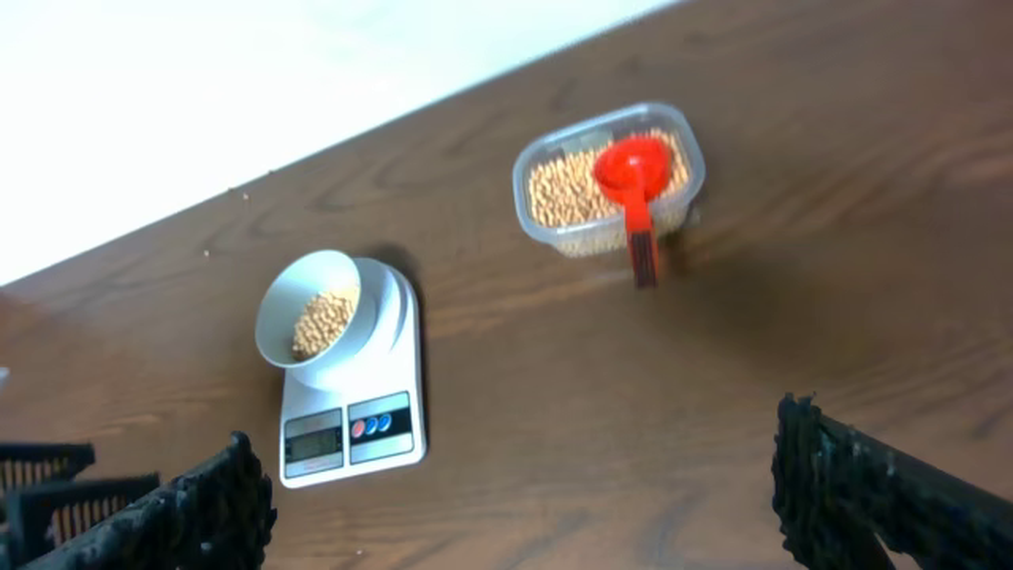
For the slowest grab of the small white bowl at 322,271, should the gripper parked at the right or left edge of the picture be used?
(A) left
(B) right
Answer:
B
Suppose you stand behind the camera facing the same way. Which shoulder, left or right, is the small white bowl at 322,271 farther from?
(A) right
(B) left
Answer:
A
